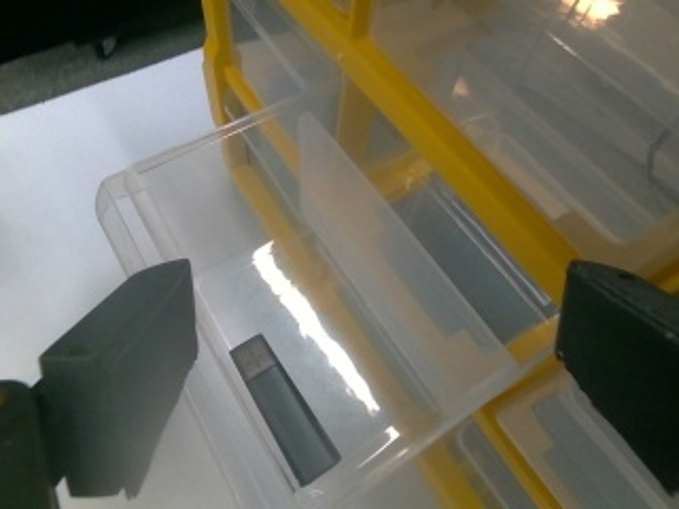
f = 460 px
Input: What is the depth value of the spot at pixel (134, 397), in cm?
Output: 7.0 centimetres.
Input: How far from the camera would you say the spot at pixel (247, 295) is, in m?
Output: 0.339 metres.
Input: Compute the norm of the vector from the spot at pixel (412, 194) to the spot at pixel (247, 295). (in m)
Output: 0.148 metres.
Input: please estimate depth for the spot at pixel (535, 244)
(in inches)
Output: 4.9 inches.
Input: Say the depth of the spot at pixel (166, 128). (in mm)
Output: 415 millimetres.
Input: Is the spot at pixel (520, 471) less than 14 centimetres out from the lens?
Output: No.
